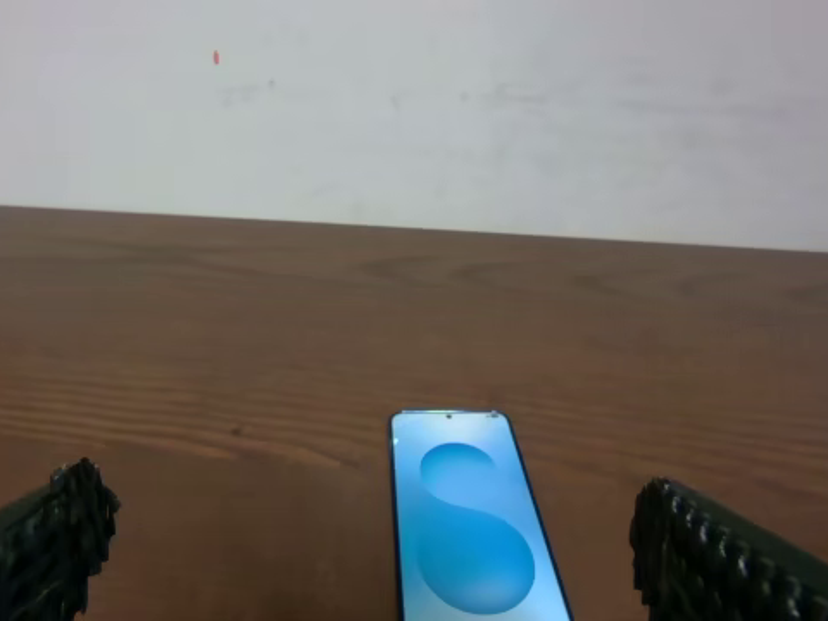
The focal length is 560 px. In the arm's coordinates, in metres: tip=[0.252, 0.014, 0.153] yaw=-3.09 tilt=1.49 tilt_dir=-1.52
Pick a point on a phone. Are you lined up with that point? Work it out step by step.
Phone: pixel (476, 561)
Going straight down, the gripper lands: below the picture
Gap right in the picture ~ 0.056 m
Gap up in the picture ~ 0.100 m
Picture right, in the arm's axes = (cos(yaw), sin(yaw)) = (cos(-3.09), sin(-3.09)) = (-0.999, -0.052)
Picture up, in the arm's axes = (-sin(yaw), cos(yaw)) = (0.052, -0.999)
Move = gap right * picture right + gap up * picture up = 0.056 * (-0.999, -0.052) + 0.100 * (0.052, -0.999) = (-0.051, -0.103) m
New position = tip + move = (0.252, 0.014) + (-0.051, -0.103) = (0.201, -0.089) m
Distance to move = sqrt((-0.051)**2 + (-0.103)**2) = 0.115 m
Lined up (within 0.02 m)? 0.115 >= 0.02, so no
